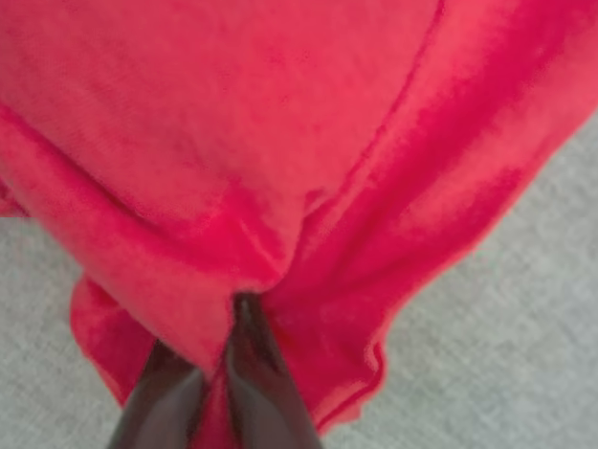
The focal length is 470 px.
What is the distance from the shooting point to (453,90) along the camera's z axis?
97 mm

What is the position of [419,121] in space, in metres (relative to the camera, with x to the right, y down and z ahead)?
(0.022, -0.019, 0.098)

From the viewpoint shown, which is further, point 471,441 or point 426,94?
point 471,441

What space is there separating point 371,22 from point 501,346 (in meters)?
0.073

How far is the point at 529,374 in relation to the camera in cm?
11.5

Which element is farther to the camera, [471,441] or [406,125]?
[471,441]

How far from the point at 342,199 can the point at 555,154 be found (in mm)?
41

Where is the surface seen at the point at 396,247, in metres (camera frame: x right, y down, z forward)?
(0.019, 0.005, 0.102)

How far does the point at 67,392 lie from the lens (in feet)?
0.350

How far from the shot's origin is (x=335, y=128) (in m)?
0.094

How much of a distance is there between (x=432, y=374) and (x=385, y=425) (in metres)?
0.017

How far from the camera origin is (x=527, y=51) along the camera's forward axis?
0.318 ft

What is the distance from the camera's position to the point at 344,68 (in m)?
0.091

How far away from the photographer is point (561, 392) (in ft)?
0.386

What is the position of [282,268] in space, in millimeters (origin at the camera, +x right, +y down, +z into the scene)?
(-3, 9, 97)

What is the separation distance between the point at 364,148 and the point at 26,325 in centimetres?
8.5

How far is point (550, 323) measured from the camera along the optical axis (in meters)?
0.112

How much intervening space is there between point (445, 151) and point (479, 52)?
0.060ft

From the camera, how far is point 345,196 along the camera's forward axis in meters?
0.099
